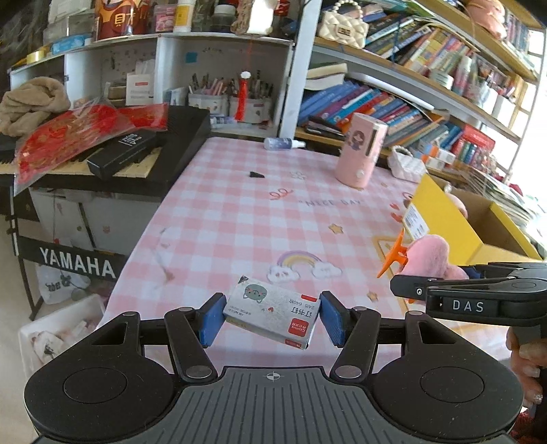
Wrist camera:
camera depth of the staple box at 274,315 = 133 mm
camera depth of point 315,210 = 458 mm
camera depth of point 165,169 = 459 mm
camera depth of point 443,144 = 755 mm
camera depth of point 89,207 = 886 mm
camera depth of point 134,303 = 249 mm
